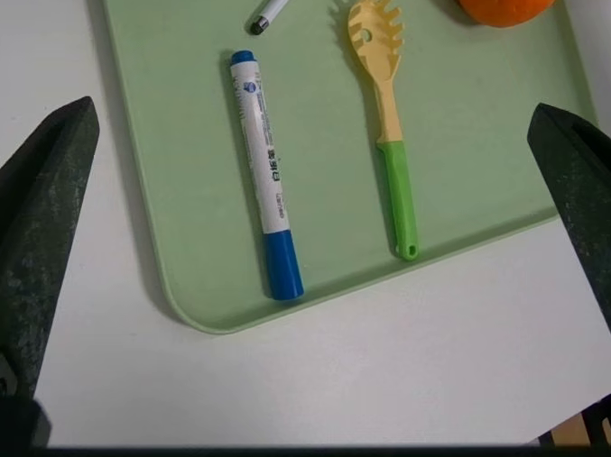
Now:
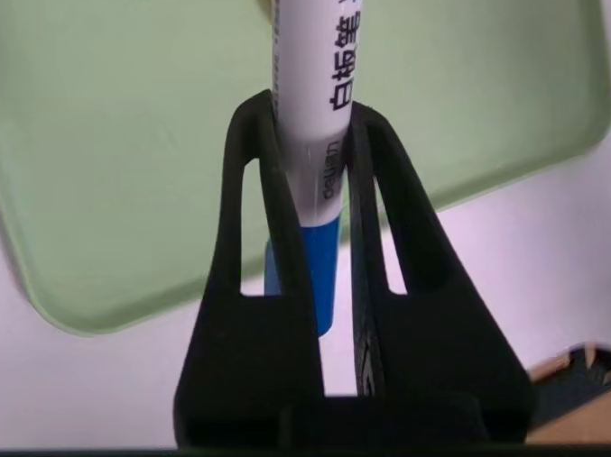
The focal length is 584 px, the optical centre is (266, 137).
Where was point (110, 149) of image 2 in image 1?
[232, 163]
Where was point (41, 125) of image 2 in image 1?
[179, 136]
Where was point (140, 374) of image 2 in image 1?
[249, 385]
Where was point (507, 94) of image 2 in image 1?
[530, 150]
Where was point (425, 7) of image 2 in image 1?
[463, 75]
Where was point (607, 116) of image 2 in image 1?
hidden
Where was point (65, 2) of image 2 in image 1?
[203, 39]
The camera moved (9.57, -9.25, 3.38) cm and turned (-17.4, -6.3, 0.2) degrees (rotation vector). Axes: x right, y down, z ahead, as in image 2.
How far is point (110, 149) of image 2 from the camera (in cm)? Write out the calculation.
Same point in image 1: (232, 163)
Lens distortion: small
With the camera's turn undone = (232, 163) rotated by (17.4, 6.3, -0.2) degrees = (296, -18)
Disparity in x = 296 − 110 = 186 px
Pixels from centre = 296 − 266 = 30 px
Depth = (focal length × move right − pixels from centre × move ahead) / disparity = (584 × 9.57 − 30 × 3.38) / 186 = (5588.88 − 101.4) / 186 = 5487.48 / 186 = 29.5 cm
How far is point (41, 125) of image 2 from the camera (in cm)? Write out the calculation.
Same point in image 1: (179, 136)
Lens distortion: small
With the camera's turn undone = (179, 136) rotated by (17.4, 6.3, -0.2) degrees = (241, -46)
Disparity in x = 241 − 41 = 200 px
Pixels from centre = 241 − 266 = -25 px
Depth = (focal length × move right − pixels from centre × move ahead) / disparity = (584 × 9.57 − (-25) × 3.38) / 200 = (5588.88 − (-84.5)) / 200 = 5673.38 / 200 = 28.4 cm
